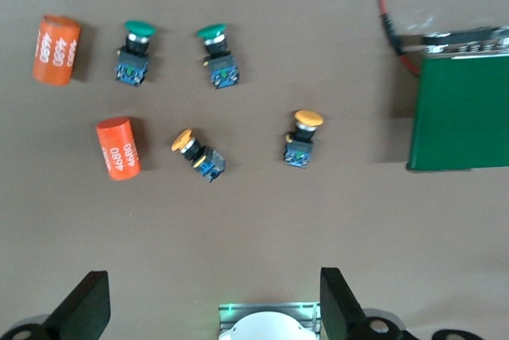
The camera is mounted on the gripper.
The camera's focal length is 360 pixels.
If the green-capped button @ (211, 31) is struck on the side facing away from the orange cylinder @ (58, 35), which way does it get knocked from the camera's view, left or right?

left

Suppose the camera faces due south. Is the green-capped button @ (211, 31) on the east or west side of the orange cylinder @ (58, 35)?

west

